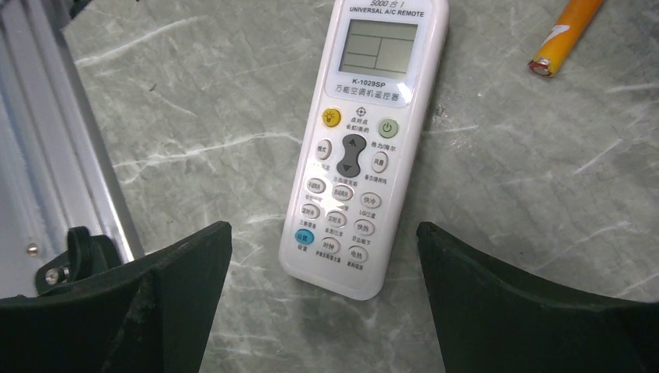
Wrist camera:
range to the orange battery ... 0.128 m
fingertip-to-white remote control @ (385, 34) lateral offset ... right by 0.026 m
L/R of the orange battery w.r.t. gripper ... right
